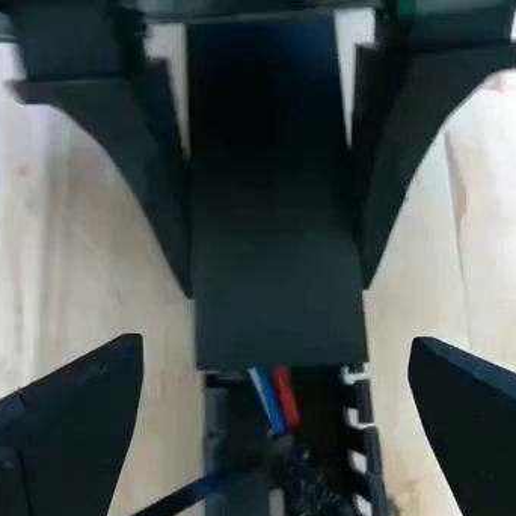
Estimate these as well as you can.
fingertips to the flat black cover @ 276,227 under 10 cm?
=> Yes.
